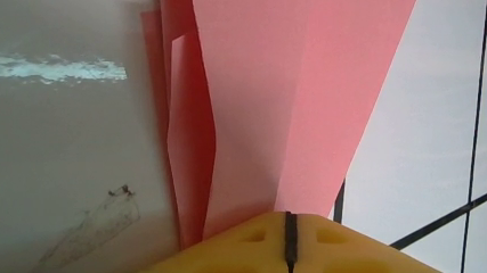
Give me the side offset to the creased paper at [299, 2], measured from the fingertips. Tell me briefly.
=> About 0.2 centimeters right, I think.
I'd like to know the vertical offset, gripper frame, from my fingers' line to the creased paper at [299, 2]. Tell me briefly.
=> I'd say 4.2 centimeters up.
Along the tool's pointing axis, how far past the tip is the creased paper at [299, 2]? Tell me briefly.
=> 2.6 centimeters more.
